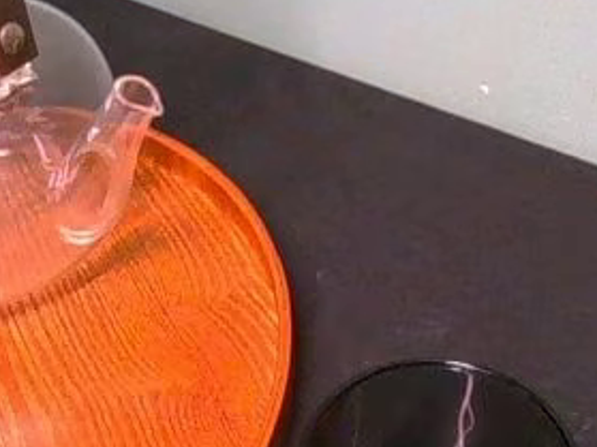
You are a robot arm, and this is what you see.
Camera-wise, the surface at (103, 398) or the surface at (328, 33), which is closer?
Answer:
The surface at (103, 398).
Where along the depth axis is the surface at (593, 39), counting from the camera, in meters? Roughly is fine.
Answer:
Approx. 0.37 m.
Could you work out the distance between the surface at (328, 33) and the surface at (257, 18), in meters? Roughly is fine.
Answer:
Approx. 0.05 m.
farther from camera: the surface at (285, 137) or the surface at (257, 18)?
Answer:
The surface at (257, 18).
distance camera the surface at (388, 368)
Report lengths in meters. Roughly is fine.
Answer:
Approx. 0.22 m.
